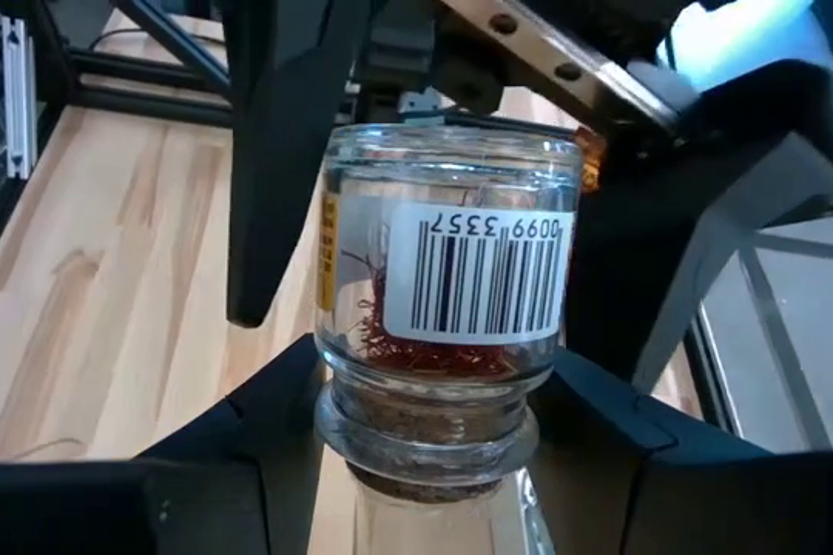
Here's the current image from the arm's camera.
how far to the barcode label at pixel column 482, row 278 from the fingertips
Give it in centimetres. Approx. 4.5 cm
